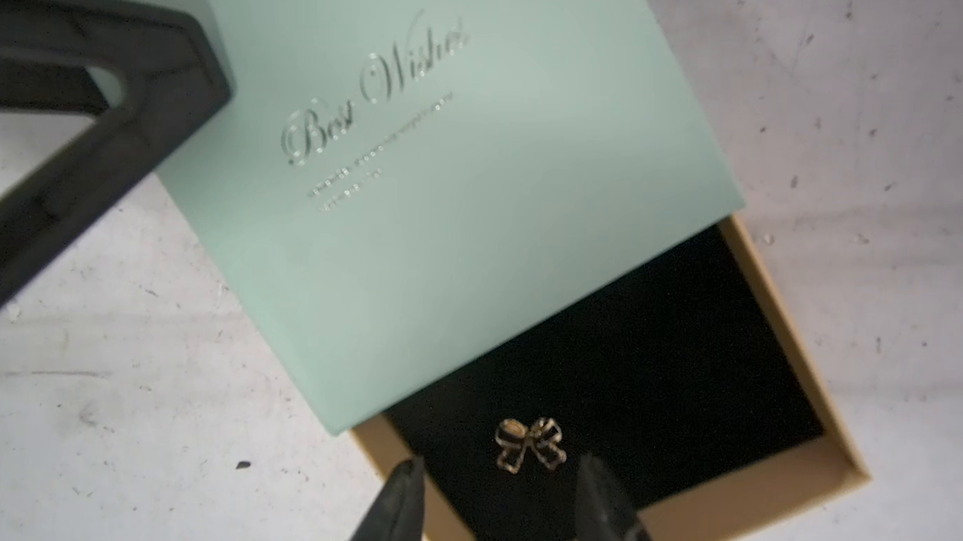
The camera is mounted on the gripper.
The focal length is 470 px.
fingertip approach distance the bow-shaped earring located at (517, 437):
1.1in.
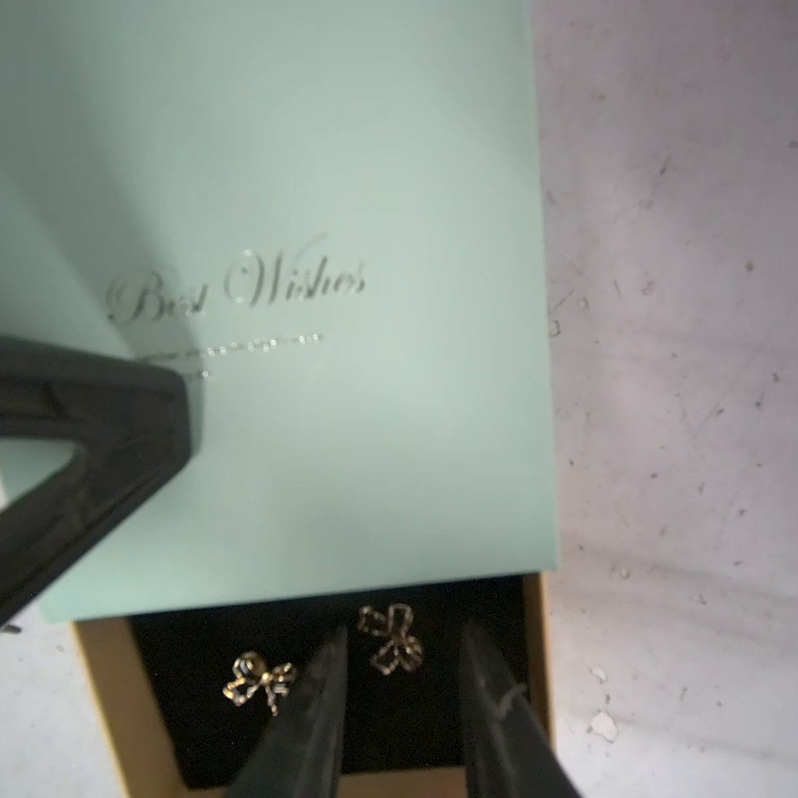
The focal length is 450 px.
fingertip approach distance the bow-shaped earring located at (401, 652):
0.3in.
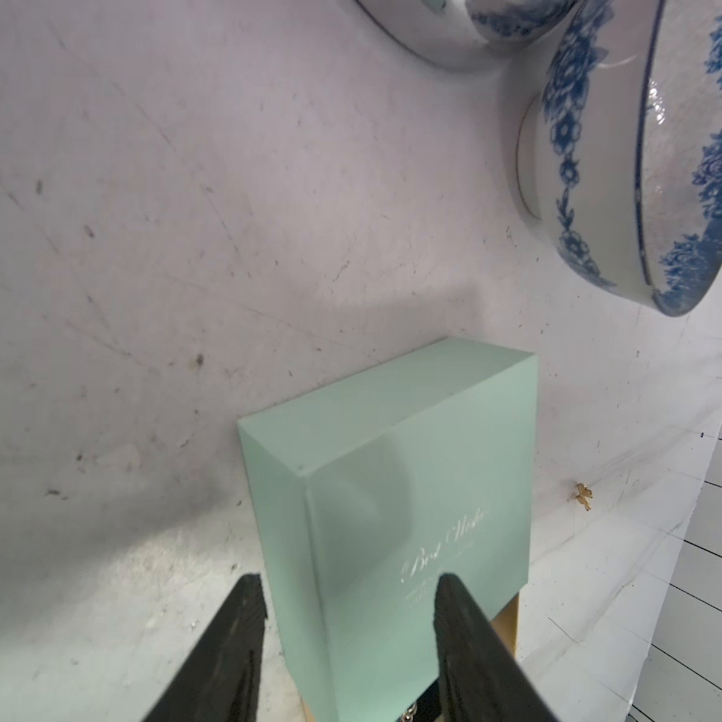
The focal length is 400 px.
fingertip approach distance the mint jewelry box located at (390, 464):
0.6in.
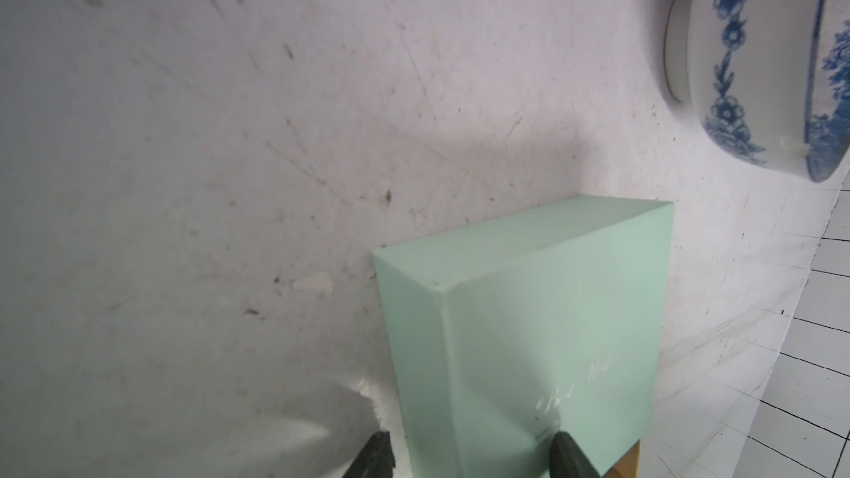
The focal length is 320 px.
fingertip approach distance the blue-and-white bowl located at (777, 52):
1.9in.
